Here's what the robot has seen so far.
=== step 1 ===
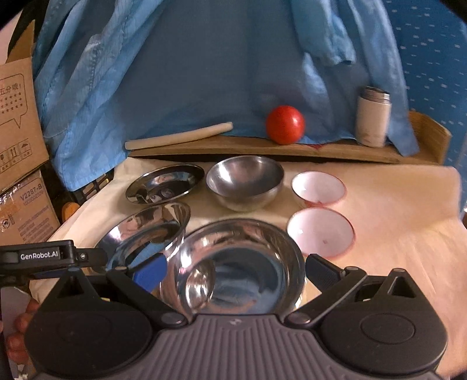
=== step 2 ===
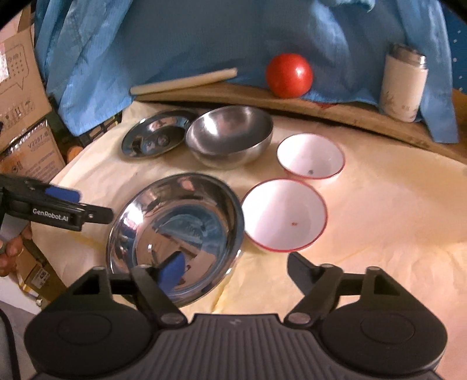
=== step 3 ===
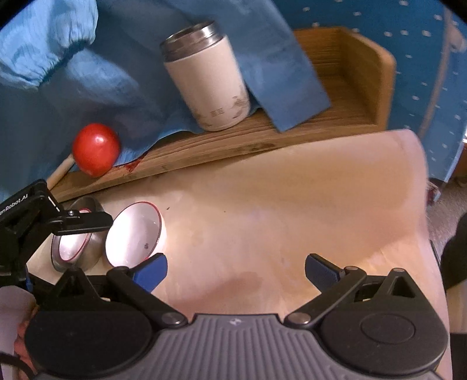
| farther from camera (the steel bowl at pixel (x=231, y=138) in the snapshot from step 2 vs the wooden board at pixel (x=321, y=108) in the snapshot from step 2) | steel bowl |
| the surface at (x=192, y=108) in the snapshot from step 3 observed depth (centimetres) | 21.0 |
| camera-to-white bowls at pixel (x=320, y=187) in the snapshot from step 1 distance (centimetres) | 35.9 |
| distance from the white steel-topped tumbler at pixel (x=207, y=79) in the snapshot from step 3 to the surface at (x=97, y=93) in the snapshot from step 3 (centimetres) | 14.7 |
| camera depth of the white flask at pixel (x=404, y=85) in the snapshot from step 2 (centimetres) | 17.7 |
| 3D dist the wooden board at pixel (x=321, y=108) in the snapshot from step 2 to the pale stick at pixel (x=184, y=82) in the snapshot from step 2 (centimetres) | 27.4 |
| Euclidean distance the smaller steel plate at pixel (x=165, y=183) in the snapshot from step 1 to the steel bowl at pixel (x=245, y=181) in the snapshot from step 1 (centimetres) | 17.7 |
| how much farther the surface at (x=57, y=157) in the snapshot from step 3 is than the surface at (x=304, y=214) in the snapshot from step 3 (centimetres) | 10.2 |
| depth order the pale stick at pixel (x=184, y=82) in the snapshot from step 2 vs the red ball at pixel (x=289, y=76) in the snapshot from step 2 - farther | pale stick |
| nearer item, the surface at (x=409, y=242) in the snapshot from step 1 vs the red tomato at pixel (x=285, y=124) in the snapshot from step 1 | surface at (x=409, y=242) in the snapshot from step 1 |
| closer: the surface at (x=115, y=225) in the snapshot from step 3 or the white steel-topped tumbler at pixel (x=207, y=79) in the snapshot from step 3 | white steel-topped tumbler at pixel (x=207, y=79) in the snapshot from step 3 |
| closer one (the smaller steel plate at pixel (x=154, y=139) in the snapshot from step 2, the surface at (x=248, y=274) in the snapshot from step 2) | surface at (x=248, y=274) in the snapshot from step 2 |
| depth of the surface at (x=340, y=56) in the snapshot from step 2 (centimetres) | 24.0 |
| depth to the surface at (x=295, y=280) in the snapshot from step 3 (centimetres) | 18.0 |
